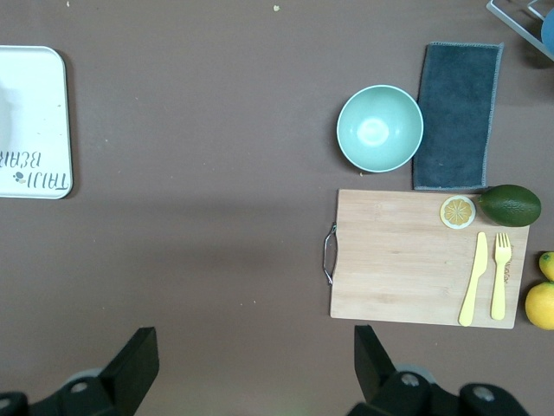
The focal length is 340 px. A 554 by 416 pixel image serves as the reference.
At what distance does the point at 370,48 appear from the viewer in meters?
0.55

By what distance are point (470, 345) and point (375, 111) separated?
0.46m

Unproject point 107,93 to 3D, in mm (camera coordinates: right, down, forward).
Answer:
(-303, -205, 589)

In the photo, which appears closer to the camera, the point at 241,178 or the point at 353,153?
the point at 353,153

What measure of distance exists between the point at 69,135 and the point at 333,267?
53.6 cm

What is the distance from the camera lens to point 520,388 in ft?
2.04

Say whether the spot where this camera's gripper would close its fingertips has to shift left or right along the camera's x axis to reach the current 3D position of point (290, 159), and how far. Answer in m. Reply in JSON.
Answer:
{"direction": "right", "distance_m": 0.031}

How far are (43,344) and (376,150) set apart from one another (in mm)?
748

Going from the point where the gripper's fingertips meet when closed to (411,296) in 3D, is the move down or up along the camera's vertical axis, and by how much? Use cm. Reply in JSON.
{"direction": "down", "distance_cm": 9.8}

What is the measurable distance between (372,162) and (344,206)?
8.9cm

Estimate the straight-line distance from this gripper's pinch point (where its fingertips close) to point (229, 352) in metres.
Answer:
0.54

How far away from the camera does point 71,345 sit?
0.67 meters

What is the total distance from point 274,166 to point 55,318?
531 mm

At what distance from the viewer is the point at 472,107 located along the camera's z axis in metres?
0.55

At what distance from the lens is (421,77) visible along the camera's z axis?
55.3 cm

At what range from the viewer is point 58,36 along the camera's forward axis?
0.58 meters

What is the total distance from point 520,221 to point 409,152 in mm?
199

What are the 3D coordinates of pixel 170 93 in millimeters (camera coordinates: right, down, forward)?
(-188, -202, 582)

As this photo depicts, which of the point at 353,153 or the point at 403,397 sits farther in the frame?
the point at 353,153

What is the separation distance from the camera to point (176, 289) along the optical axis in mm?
637

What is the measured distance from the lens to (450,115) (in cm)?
55.6

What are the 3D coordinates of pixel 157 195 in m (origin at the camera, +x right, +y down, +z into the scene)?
(-0.220, -0.025, 0.611)

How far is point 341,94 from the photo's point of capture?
0.56 m

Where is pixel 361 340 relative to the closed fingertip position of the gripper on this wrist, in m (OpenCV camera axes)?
(0.044, -0.007, -0.029)
